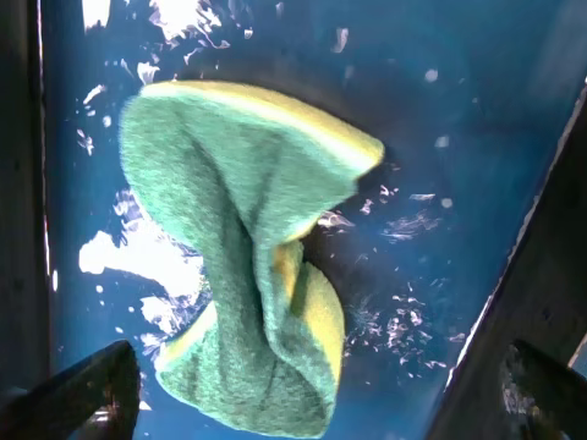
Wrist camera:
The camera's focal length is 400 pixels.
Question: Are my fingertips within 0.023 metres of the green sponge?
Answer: No.

